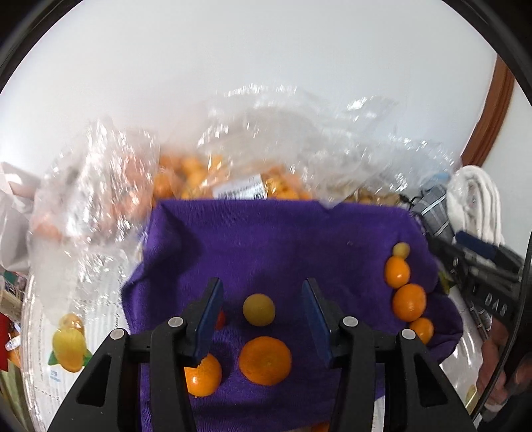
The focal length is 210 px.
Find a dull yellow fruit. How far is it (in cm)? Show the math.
Position in the image: (259, 308)
Edges: (242, 310), (275, 310)
Apparent size = 275 - 242 = 33 px
True size ≈ 2.6 cm
Distance from the camera = focal length * true size / apparent size = 210 * 2.6 / 33 = 16.5 cm
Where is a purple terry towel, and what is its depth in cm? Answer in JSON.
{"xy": [259, 246], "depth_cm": 21.4}
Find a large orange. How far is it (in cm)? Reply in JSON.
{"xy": [265, 360], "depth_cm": 12.2}
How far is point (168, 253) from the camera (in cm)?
15.9
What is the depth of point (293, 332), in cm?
16.4
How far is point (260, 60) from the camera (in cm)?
18.6
